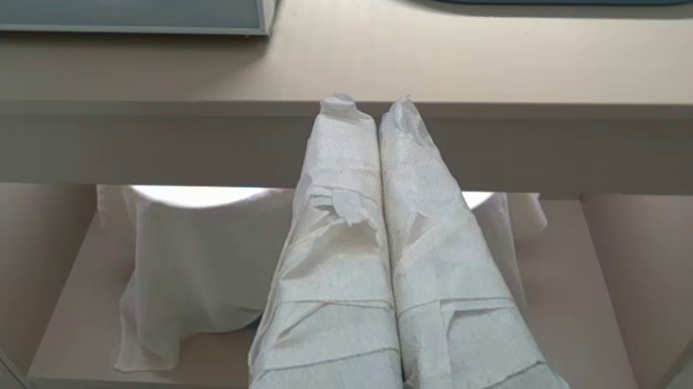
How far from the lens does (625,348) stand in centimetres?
85.1

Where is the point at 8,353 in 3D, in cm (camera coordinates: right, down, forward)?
(-43.9, 20.7, 77.9)

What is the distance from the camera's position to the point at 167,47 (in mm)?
478

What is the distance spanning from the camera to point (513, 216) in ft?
2.528

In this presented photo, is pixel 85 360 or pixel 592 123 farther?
pixel 85 360

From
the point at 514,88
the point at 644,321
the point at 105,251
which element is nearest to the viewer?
the point at 514,88

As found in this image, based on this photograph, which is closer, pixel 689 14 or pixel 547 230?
pixel 689 14

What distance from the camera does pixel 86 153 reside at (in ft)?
1.591

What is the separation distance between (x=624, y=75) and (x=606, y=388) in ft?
1.699

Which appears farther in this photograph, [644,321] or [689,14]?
[644,321]

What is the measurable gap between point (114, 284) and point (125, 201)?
20.6 centimetres

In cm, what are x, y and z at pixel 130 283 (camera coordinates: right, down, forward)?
(-30.5, 12.5, 85.2)

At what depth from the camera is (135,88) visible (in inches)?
17.52

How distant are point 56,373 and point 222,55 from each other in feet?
1.897

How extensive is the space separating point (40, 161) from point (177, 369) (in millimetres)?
422

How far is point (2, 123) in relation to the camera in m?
0.459

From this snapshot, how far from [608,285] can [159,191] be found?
646 mm

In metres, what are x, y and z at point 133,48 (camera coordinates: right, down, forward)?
(-0.171, -0.117, 0.476)

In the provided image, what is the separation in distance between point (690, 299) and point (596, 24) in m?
0.365

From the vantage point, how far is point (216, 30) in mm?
466

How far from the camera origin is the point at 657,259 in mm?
760

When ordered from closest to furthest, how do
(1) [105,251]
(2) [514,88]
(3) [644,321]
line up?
1. (2) [514,88]
2. (3) [644,321]
3. (1) [105,251]

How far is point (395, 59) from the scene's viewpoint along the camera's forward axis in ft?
1.529
